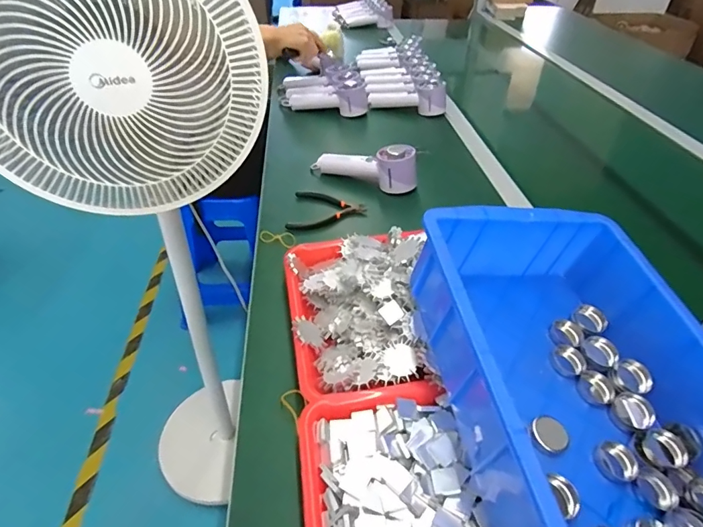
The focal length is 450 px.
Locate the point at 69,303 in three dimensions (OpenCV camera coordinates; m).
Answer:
(-1.478, 0.209, 2.368)

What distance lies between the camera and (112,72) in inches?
19.91

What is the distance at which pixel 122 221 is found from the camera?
93.59 inches

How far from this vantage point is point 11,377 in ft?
7.393

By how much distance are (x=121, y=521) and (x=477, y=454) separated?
1.052 meters

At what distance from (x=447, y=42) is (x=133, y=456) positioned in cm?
203.7

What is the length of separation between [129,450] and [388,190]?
38.70 inches

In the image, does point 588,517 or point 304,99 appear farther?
point 304,99

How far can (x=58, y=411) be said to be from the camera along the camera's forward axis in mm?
2360

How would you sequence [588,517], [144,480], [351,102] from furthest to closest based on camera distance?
[144,480] → [351,102] → [588,517]

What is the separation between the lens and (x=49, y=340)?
91.97 inches

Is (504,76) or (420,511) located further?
(504,76)

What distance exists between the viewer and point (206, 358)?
3.184 feet

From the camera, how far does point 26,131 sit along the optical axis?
20.10 inches

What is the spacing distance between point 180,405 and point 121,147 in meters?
0.885

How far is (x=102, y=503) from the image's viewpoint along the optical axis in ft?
3.530

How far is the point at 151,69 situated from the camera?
514 millimetres

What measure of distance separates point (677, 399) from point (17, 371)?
2.744m

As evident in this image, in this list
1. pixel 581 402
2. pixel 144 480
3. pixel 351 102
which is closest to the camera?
pixel 581 402

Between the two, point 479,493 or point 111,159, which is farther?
point 111,159

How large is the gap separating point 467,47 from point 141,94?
6.204 feet

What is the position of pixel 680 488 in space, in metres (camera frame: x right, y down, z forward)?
(0.253, 0.173, 0.348)

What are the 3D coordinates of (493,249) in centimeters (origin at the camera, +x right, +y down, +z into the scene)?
(14.3, -1.4, 45.4)
